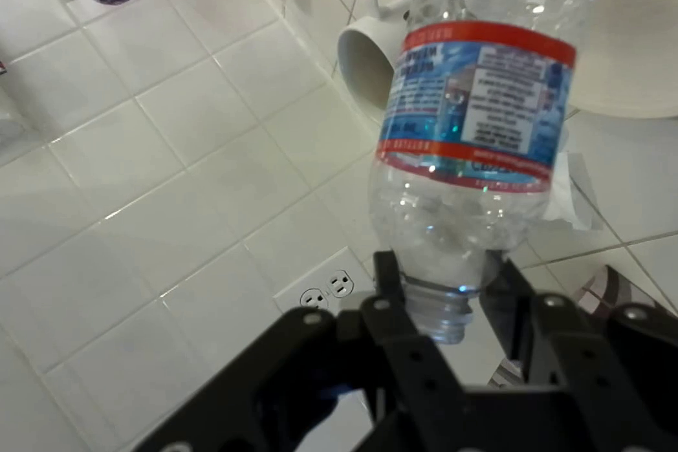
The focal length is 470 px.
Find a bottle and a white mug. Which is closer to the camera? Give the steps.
Bottle: pixel (465, 153), depth: about 13.5 cm
White mug: pixel (359, 58), depth: about 37.4 cm
Compare the depths: 13.5 < 37.4
Answer: bottle
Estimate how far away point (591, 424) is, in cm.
7.6
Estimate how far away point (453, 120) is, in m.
0.136
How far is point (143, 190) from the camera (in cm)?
55.7
